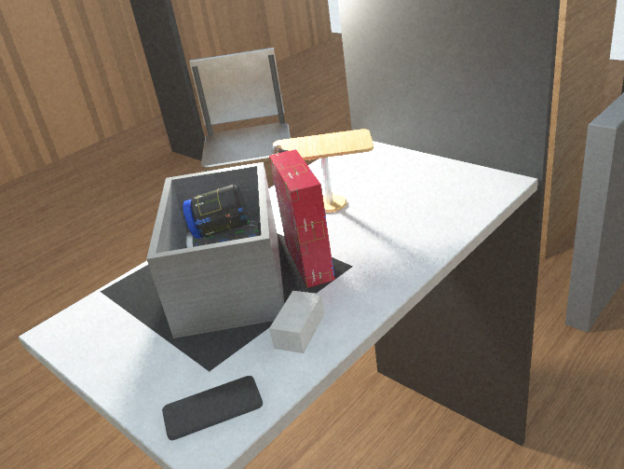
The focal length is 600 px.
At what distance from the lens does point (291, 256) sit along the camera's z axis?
1.237 m

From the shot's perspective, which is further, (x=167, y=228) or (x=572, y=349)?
(x=572, y=349)

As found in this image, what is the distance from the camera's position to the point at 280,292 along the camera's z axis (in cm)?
105.2

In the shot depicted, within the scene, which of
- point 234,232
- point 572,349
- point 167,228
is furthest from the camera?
point 572,349

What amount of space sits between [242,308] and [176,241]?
0.708 ft

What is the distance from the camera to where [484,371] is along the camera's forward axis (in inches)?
71.22

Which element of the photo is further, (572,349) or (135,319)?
(572,349)

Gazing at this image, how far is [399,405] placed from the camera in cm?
206.3

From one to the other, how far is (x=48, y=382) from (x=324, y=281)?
1.725 m

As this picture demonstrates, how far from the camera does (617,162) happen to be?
1.906 metres

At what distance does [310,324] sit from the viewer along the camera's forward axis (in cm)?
100.8

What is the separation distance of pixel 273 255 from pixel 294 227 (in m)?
0.101

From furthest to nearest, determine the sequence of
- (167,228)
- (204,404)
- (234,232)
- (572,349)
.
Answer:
(572,349), (234,232), (167,228), (204,404)

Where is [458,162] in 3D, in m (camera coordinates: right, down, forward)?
(0.367, -0.179, 1.495)

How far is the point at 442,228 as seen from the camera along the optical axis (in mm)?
1250

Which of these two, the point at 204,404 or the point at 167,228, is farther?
the point at 167,228

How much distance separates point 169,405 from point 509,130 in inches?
37.15

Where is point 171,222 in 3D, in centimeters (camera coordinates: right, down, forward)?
(-26.7, -2.3, 115.7)

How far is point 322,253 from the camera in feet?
3.642

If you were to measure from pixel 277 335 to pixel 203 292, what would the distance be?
147mm

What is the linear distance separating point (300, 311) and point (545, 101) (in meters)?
0.713

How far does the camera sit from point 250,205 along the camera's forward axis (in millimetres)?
1273

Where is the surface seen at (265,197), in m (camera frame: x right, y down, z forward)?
(-0.084, -0.068, 1.107)
